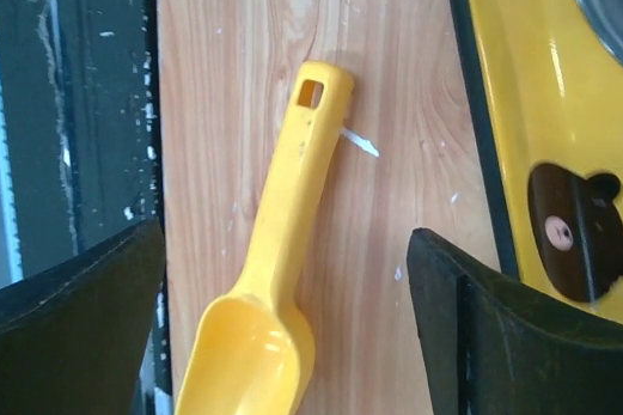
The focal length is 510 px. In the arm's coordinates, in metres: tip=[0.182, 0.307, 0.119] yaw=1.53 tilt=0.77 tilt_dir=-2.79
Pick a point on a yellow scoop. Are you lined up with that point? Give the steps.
Yellow scoop: pixel (254, 351)
Where the gripper would land if lowered vertically: (368, 177)
Offset right in the picture ≈ -0.051 m
Offset up in the picture ≈ -0.088 m
Picture right, in the arm's axes = (cos(yaw), sin(yaw)) = (cos(1.53), sin(1.53)) = (0.041, 0.999)
Picture up, in the arm's axes = (-sin(yaw), cos(yaw)) = (-0.999, 0.041)
Move = offset right × picture right + offset up × picture up = -0.051 × (0.041, 0.999) + (-0.088) × (-0.999, 0.041) = (0.086, -0.055) m
Target = tip + move = (0.182, 0.307) + (0.086, -0.055) = (0.268, 0.252) m
Distance to move = √(0.086² + (-0.055)²) = 0.102 m
Lined up (within 0.02 m)? 0.102 ≥ 0.02, so no
